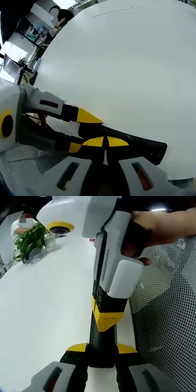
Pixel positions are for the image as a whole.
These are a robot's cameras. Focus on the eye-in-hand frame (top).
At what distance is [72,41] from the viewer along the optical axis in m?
0.309

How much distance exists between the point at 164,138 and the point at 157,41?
0.651 feet

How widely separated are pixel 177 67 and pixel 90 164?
191mm

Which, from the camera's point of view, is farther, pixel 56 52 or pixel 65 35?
pixel 65 35

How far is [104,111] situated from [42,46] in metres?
2.608

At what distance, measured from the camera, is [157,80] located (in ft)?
0.383

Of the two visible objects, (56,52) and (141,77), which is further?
(56,52)

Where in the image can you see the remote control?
(148, 148)

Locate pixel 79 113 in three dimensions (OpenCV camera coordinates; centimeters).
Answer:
(-2.6, 2.1, 11.5)

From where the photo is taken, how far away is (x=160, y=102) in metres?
0.107

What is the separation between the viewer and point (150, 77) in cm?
12.5

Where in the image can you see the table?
[139,73]

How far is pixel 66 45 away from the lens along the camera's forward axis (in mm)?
332

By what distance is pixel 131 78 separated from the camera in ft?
0.466

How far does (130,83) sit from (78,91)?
0.385ft

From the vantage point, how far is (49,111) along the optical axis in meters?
0.097

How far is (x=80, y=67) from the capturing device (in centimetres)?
21.9

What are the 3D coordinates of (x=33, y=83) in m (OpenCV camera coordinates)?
(-0.418, -0.094, 0.437)

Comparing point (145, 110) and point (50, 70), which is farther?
point (50, 70)
